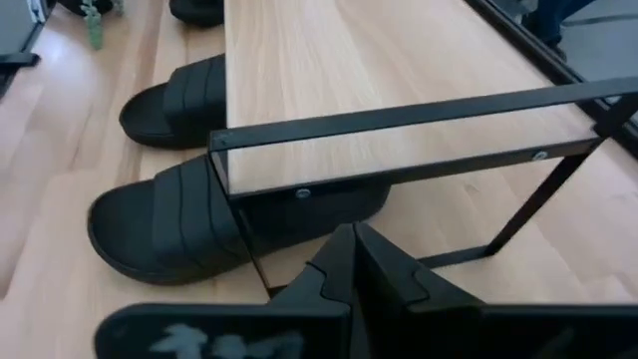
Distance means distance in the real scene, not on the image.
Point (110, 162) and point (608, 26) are 320.4 cm apart.
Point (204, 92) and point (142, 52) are 22.8 cm apart.
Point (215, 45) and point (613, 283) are 54.5 cm apart.
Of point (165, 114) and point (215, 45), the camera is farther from point (215, 45).
